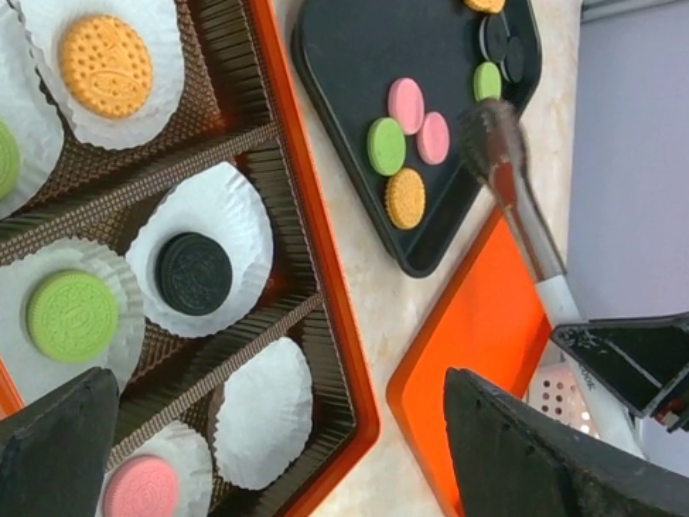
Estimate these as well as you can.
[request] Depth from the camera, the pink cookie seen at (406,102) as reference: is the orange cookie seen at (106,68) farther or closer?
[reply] Closer.
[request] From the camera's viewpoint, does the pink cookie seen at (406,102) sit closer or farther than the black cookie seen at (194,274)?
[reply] Farther.
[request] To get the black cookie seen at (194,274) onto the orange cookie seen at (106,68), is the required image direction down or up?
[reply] Up.
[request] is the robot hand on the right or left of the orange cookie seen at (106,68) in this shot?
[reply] Right.
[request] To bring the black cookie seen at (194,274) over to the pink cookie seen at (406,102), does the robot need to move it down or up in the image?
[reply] Up.
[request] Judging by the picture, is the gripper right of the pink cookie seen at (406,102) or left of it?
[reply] Left.
